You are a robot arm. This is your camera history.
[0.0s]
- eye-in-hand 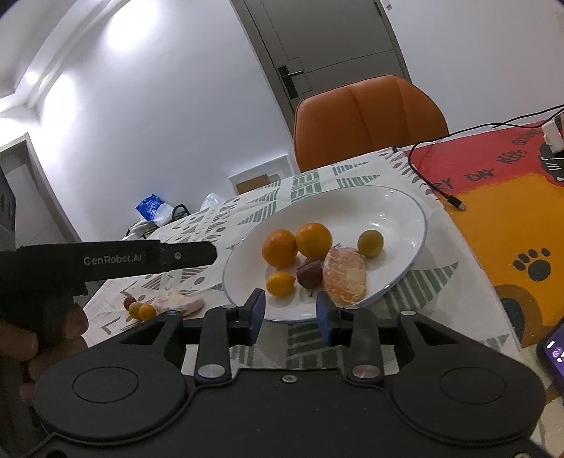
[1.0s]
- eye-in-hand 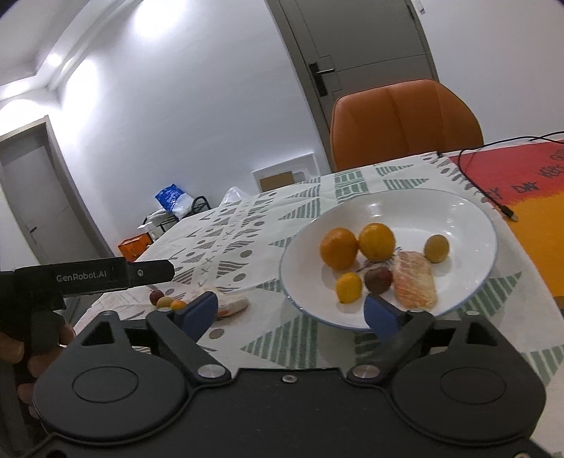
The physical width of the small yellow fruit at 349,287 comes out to 24 mm.
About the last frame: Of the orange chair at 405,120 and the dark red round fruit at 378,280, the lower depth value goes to the dark red round fruit.
